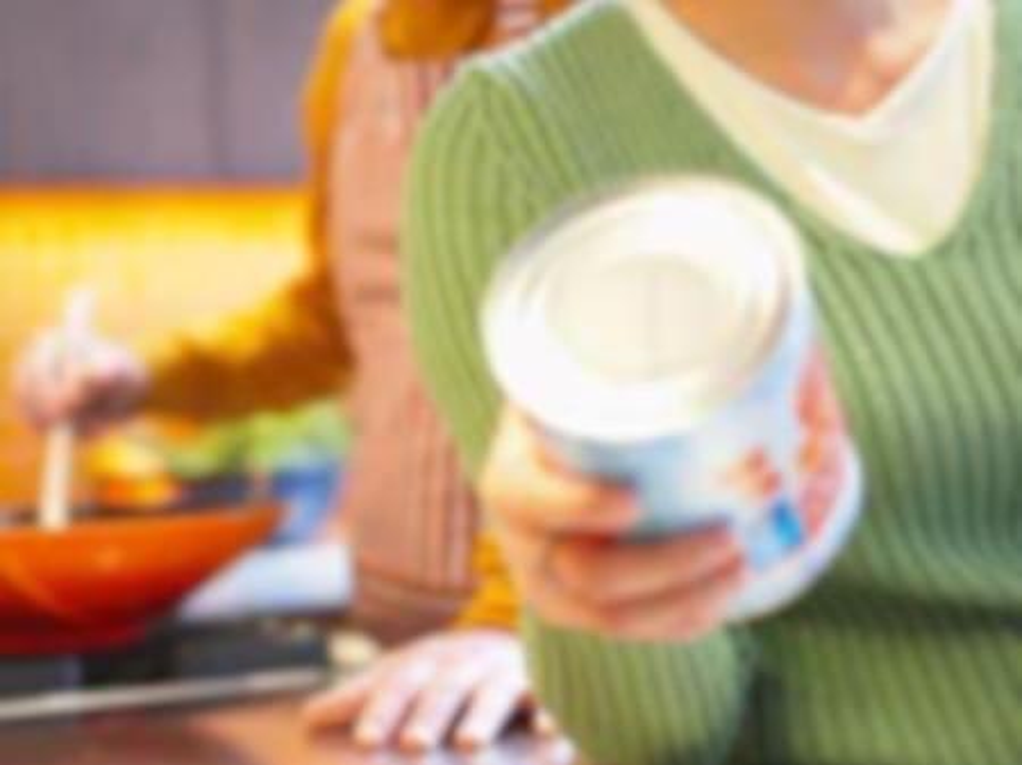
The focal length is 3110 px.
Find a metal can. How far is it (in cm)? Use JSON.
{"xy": [682, 373], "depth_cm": 72.9}
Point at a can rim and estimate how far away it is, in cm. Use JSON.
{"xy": [655, 389], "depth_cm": 72.7}
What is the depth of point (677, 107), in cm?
99.2
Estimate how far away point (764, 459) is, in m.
0.727
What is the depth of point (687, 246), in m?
0.766
